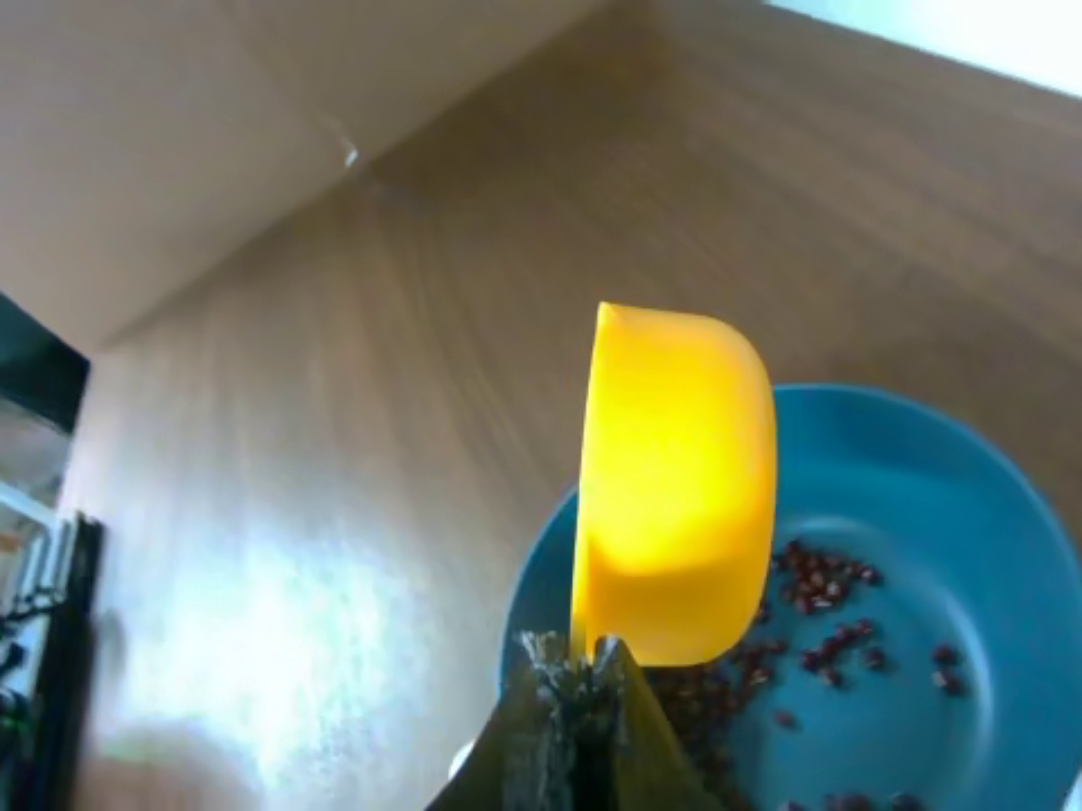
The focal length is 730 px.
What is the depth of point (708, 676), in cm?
26.6
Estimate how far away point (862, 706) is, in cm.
24.3
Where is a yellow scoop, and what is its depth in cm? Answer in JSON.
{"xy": [677, 453], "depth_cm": 11.1}
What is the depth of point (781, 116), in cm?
55.9
